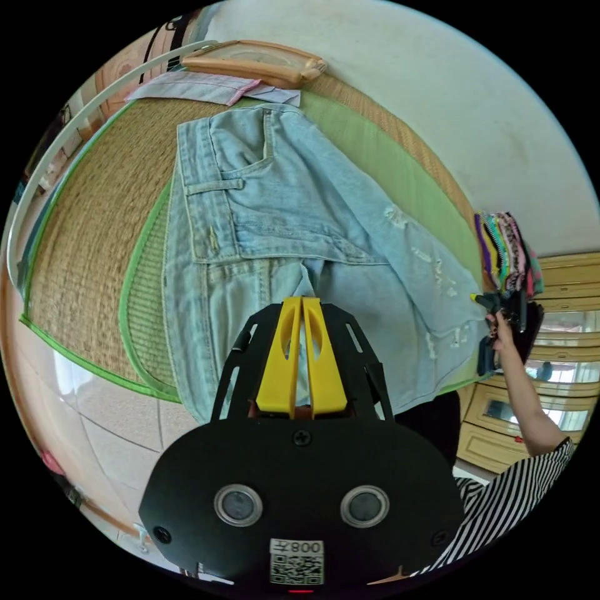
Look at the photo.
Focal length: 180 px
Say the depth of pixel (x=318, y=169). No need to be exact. Pixel (x=318, y=169) lies at roughly 0.25 meters from the camera.
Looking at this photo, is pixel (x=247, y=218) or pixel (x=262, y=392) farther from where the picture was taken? As for pixel (x=247, y=218) and pixel (x=262, y=392), the farther away is pixel (x=247, y=218).
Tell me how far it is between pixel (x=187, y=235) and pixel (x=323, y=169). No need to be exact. Measured point to point, pixel (x=187, y=235) and pixel (x=323, y=169) are 0.24 meters apart.
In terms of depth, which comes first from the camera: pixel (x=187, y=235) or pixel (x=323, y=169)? Of pixel (x=187, y=235) and pixel (x=323, y=169), the camera is closer to pixel (x=187, y=235).
